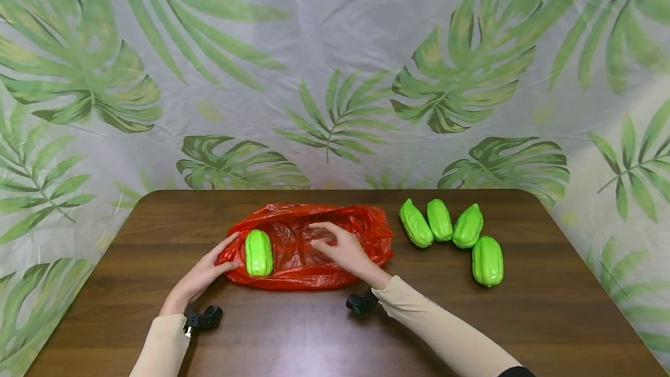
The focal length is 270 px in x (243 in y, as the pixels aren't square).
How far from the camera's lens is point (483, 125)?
1.809 ft

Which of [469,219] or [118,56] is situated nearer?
[118,56]

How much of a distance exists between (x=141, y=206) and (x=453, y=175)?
758mm

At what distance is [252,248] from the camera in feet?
1.722

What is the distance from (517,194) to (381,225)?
435 millimetres

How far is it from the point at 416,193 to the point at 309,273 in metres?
0.377

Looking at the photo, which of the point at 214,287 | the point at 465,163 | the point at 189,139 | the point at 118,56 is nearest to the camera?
the point at 118,56

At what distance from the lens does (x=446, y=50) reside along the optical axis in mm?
432

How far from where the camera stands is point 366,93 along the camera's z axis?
0.473 meters

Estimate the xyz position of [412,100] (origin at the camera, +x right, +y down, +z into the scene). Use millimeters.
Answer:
(135, -170, 482)

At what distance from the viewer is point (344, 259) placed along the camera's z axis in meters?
0.439

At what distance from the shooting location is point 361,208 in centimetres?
58.8

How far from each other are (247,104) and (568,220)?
743 millimetres

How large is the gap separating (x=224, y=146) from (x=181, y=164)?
5.24 inches

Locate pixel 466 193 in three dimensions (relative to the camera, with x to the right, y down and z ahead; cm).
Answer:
(34.3, 1.5, 71.9)

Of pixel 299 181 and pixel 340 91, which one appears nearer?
pixel 340 91

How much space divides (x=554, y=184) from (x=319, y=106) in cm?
59.4

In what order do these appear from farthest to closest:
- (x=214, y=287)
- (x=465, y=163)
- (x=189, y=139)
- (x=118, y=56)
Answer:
(x=465, y=163) > (x=189, y=139) > (x=214, y=287) > (x=118, y=56)

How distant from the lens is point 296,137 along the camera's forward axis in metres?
0.558

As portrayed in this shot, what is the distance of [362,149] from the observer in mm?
587

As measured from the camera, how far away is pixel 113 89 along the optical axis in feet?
1.511

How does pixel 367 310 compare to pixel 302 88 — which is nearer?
pixel 367 310

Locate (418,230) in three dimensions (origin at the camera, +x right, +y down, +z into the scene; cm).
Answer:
(17.3, 9.7, 56.7)
